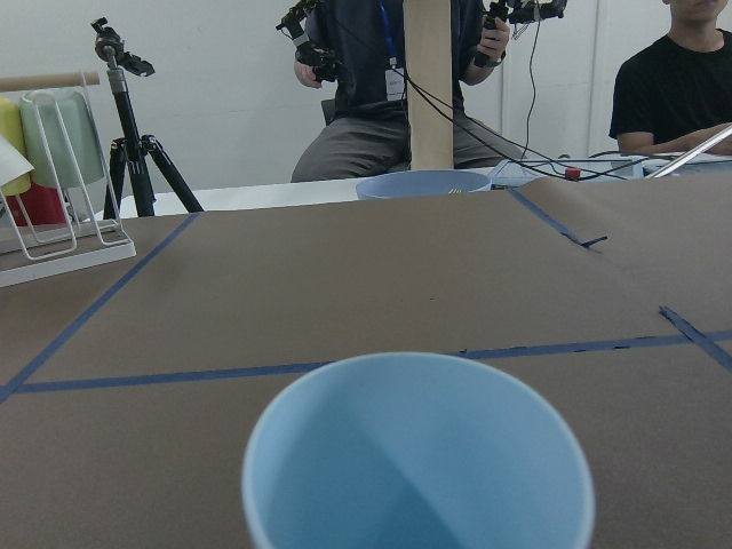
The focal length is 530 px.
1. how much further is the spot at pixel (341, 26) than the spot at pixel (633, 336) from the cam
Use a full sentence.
Depth-wise, the spot at pixel (341, 26) exceeds the spot at pixel (633, 336) by 123 centimetres.
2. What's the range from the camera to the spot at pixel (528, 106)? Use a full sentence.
Along the camera's viewing axis, the spot at pixel (528, 106) is 245 centimetres out.
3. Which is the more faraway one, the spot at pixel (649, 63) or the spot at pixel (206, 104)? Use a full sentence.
From the camera's viewpoint, the farther of the spot at pixel (649, 63) and the spot at pixel (206, 104) is the spot at pixel (206, 104).
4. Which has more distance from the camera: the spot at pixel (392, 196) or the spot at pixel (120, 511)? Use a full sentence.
Measured from the camera, the farther of the spot at pixel (120, 511) and the spot at pixel (392, 196) is the spot at pixel (392, 196).
